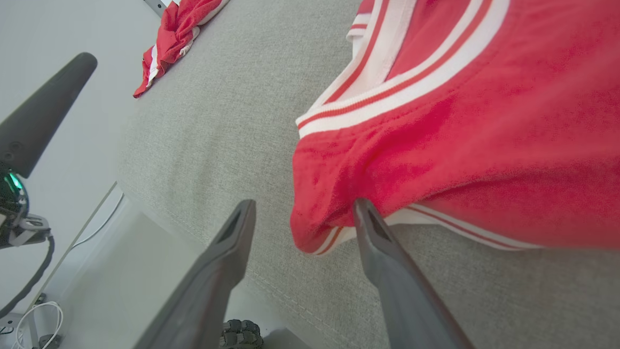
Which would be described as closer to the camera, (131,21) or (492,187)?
(492,187)

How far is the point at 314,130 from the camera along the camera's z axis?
12.3 cm

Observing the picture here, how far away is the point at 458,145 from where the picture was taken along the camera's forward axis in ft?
0.32

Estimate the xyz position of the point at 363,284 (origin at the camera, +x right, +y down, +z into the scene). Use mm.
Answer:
(27, 56, 128)

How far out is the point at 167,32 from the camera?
0.42 metres

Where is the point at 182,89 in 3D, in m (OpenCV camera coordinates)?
(-0.168, -0.111, 0.352)

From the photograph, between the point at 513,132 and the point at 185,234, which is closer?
the point at 513,132

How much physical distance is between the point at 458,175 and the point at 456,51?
5.5 cm

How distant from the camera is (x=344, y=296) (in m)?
0.13

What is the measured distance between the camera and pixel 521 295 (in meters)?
0.09

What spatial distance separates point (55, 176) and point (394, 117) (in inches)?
44.91

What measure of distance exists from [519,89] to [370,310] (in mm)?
113

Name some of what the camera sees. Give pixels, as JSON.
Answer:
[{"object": "floor", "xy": [131, 265]}]

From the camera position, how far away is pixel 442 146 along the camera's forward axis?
10.1 cm

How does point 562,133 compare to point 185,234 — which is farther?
point 185,234

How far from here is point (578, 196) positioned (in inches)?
3.23

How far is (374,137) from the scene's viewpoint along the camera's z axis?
10.7cm

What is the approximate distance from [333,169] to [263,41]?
222 millimetres
